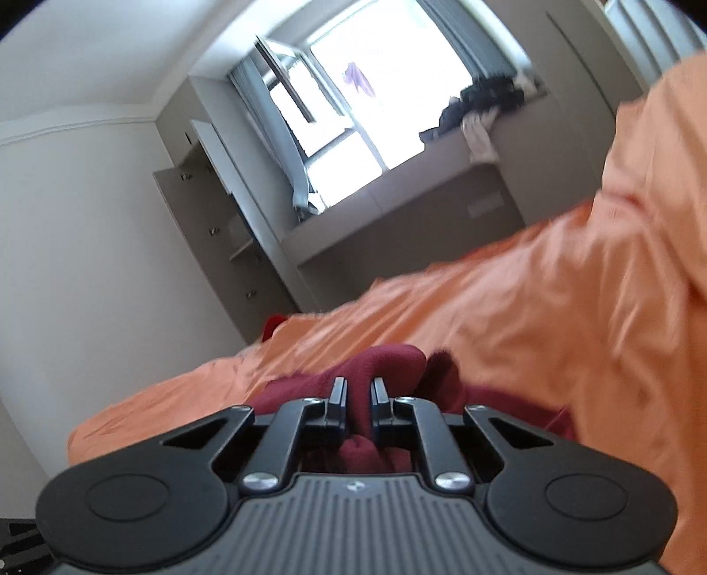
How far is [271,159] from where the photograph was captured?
2279 mm

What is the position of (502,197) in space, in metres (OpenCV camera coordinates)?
(0.946, -0.728, 1.897)

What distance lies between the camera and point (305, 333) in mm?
807

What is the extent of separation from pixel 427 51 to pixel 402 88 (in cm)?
37.2

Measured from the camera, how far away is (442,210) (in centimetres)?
208.8

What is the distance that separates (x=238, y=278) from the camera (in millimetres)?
2354

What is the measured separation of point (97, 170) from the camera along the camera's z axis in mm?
1588

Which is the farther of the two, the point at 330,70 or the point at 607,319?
the point at 330,70

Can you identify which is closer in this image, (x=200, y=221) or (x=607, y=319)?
(x=607, y=319)

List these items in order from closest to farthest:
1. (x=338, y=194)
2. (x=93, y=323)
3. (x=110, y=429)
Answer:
(x=110, y=429) → (x=93, y=323) → (x=338, y=194)

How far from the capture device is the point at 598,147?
1.14m

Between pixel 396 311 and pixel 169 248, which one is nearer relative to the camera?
pixel 396 311

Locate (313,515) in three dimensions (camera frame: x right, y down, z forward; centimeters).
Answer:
(-0.8, 3.6, 4.9)

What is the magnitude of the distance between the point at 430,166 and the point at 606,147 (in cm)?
96.0

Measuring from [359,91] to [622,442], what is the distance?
2736 mm

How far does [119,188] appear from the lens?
1.72 metres

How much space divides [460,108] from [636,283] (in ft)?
5.29

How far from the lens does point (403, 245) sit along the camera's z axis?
227.7 centimetres

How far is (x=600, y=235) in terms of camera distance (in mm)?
251

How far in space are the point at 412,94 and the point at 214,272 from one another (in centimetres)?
195.8

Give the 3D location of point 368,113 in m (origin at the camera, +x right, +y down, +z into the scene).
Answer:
(0.089, -1.518, 2.216)

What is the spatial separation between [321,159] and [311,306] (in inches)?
48.64

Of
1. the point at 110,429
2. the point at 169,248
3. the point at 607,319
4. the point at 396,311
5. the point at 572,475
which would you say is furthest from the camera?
the point at 169,248
